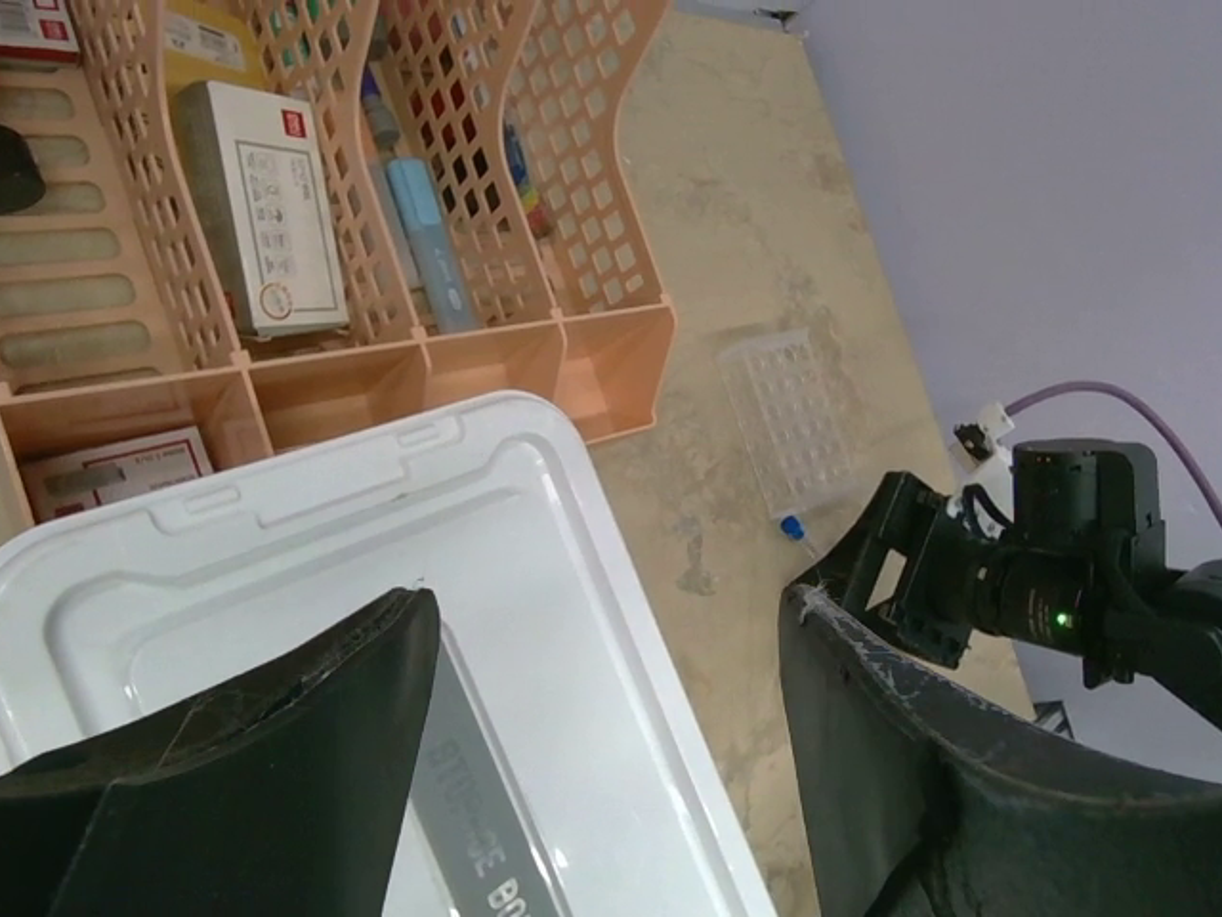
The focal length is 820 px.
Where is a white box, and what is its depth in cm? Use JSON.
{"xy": [245, 128], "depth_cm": 37.3}
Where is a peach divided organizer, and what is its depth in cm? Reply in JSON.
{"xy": [109, 358], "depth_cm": 37.6}
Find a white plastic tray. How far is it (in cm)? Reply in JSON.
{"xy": [144, 597], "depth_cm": 23.5}
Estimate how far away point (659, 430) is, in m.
0.572
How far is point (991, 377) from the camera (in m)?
0.759
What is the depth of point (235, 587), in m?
0.250
